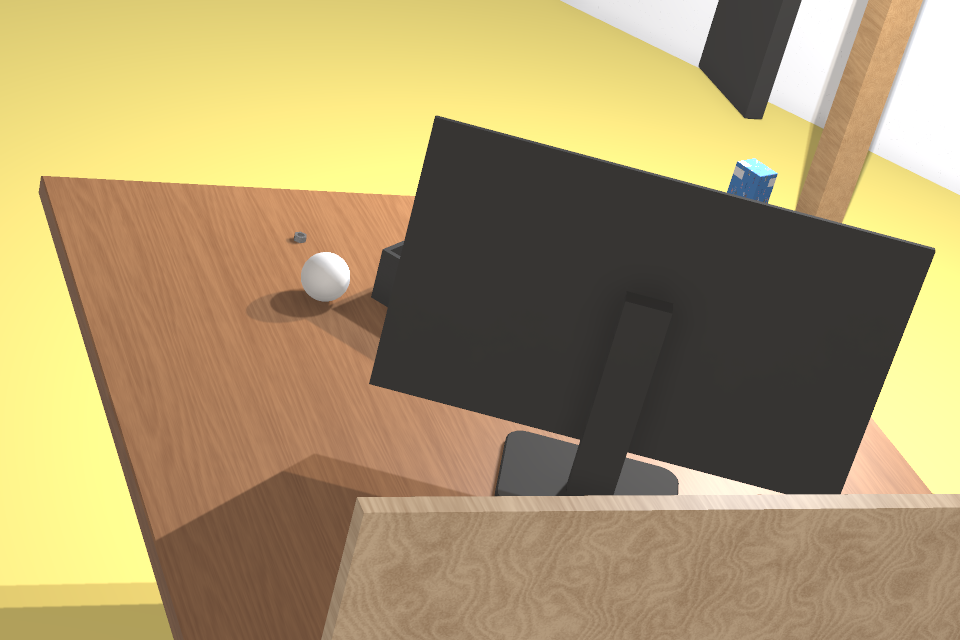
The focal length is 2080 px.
Q: the camera and the ball @ [325, 276] more than 400 centimeters apart? Answer yes or no.
A: No.
Q: the camera and the monitor @ [640, 320] more than 100 centimeters apart? Answer yes or no.
A: Yes.
Q: the camera and point [540, 215] more than 170 centimeters apart? Answer yes or no.
A: Yes.
Q: the camera and point [384, 345] more than 300 centimeters apart? Answer yes or no.
A: No.
Q: the camera and point [280, 158] more than 1000 centimeters apart? Answer yes or no.
A: No.
Q: the camera and point [431, 230] more than 500 centimeters apart? Answer yes or no.
A: No.
Q: How far from point [695, 174] is the monitor @ [640, 320], in cm? Tell me briefly.
A: About 265 centimeters.
Q: I'd like the distance from the camera to point [315, 567]. (Unit: cm) Tell me briefly.
A: I'd say 226 centimeters.
